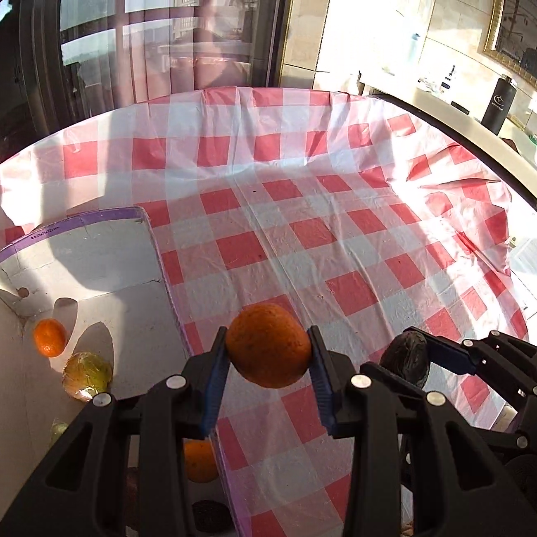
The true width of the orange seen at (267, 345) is 4 centimeters.
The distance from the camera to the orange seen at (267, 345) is 10 centimeters.
